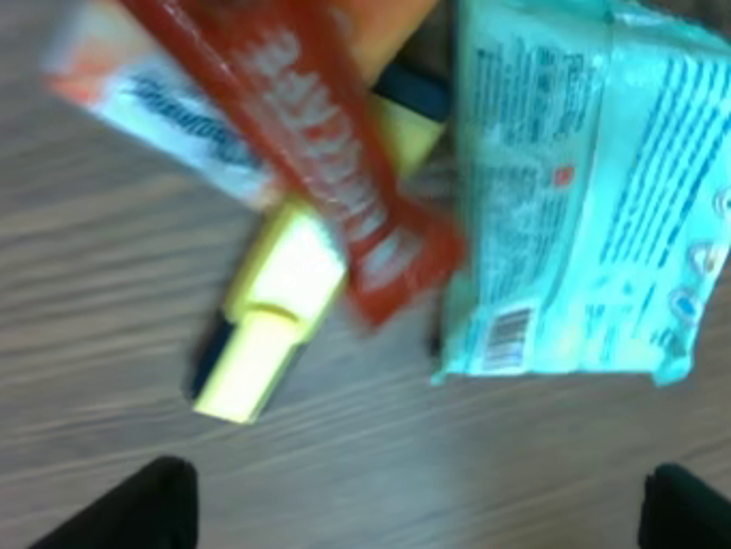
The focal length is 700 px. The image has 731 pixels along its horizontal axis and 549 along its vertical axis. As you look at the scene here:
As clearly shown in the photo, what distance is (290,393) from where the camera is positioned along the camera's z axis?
0.739ft

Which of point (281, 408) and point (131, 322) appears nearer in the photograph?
point (131, 322)

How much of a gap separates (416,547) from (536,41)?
214 millimetres

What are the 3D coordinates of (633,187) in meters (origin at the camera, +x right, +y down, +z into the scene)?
(0.062, -0.020, 0.154)

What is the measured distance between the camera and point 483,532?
0.279m

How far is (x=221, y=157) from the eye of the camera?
14.1cm

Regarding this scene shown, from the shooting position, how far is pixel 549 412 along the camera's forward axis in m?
0.239

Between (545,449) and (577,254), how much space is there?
0.107 meters

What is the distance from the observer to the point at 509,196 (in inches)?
6.24

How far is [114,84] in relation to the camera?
12.9cm

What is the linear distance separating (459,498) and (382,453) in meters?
0.041

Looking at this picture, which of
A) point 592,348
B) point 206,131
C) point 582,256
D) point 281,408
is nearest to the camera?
point 206,131

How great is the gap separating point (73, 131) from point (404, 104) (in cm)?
7.9

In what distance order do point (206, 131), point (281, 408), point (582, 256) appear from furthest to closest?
point (281, 408) → point (582, 256) → point (206, 131)

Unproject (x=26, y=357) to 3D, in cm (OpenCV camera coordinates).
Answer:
(-9.6, 2.3, 20.9)

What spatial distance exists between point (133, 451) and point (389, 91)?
0.152 m

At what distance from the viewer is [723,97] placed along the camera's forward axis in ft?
0.452

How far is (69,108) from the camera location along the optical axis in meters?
0.165

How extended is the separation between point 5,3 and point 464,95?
9.9 cm

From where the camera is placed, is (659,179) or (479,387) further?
(479,387)

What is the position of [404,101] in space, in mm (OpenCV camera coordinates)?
(9, -38, 152)

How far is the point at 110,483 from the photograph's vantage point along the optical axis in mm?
244

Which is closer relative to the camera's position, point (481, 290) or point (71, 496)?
point (481, 290)
